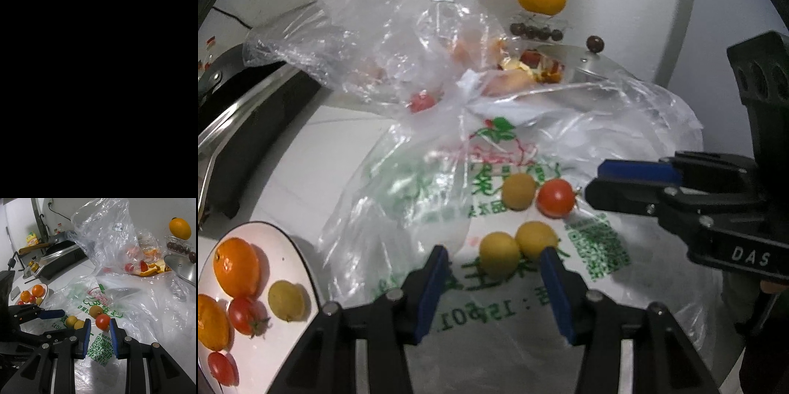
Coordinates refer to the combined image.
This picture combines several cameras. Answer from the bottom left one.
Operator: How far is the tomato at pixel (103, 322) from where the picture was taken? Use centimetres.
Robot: 15.2
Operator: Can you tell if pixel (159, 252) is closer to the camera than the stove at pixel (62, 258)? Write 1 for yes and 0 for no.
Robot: 1
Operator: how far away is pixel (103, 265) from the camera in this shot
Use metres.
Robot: 0.276
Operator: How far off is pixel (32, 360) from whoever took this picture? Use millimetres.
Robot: 45
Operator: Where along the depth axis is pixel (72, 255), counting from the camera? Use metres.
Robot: 0.383
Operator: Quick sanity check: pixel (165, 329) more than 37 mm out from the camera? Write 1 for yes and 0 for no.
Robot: 1
